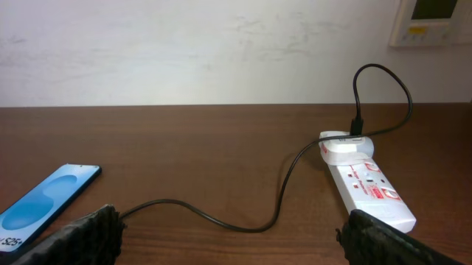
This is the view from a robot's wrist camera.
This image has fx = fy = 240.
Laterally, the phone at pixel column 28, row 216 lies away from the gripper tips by 27 cm to the left.
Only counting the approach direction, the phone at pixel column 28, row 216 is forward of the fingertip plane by 16 cm.
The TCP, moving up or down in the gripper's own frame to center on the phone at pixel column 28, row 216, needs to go 16 cm down.
